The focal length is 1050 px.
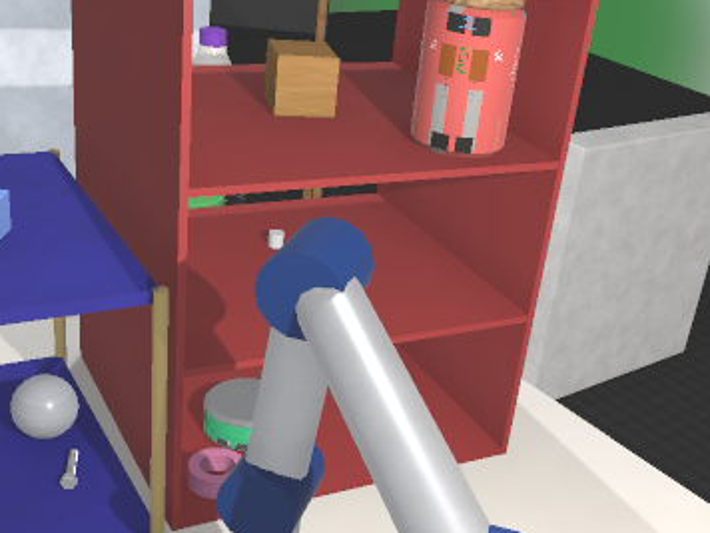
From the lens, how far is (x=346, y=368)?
0.592 m

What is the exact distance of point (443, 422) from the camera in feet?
3.554

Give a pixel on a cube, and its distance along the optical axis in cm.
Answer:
(302, 78), 93.6 cm

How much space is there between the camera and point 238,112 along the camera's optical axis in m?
0.944

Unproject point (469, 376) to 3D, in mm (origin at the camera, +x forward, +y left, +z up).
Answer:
(1089, -119, -114)

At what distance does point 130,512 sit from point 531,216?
0.441 m

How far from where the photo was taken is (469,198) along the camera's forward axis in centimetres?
105.4

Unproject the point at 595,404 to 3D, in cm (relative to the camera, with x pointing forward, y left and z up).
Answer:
(275.4, -63.8, -36.5)

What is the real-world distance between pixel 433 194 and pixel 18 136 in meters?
0.693

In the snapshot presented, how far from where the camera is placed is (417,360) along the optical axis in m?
1.184

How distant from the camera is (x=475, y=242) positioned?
1052 millimetres

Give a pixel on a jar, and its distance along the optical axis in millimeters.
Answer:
(467, 68), 863 millimeters

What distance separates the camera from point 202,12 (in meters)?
1.614

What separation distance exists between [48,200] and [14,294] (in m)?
0.175

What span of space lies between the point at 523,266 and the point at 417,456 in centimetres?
46.6

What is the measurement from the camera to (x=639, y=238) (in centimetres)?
267.8
